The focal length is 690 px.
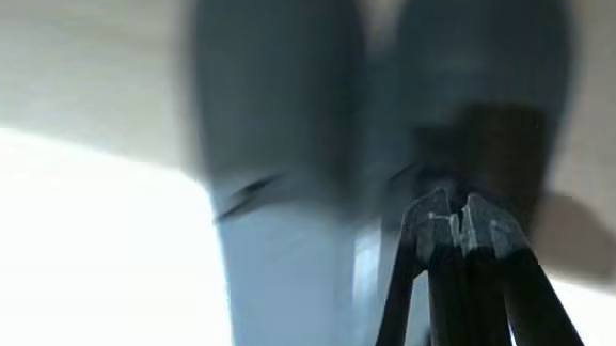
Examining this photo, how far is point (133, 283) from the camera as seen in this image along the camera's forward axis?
0.426m

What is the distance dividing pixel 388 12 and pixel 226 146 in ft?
0.403

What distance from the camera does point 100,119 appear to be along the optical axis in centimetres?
43.6

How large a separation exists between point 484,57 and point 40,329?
30.9 centimetres

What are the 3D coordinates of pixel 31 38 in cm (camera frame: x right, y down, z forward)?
(-16.1, -7.8, 44.6)

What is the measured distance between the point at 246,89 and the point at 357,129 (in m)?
0.067

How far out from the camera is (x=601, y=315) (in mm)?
382

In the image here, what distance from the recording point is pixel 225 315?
41.6 centimetres

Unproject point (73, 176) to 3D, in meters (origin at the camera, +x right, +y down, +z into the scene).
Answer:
(-0.137, 0.004, 0.437)

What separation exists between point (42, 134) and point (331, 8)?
0.188m

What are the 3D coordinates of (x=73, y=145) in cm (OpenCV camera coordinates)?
(-13.7, -1.5, 43.8)

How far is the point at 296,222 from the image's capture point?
0.398 metres

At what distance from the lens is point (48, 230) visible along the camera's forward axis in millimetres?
437

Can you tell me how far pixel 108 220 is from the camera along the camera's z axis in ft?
1.416

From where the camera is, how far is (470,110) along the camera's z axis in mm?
392

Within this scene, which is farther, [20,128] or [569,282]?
[20,128]

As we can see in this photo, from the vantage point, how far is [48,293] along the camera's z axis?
1.423ft

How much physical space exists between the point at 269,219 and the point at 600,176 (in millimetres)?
195

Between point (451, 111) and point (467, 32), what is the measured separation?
0.149ft
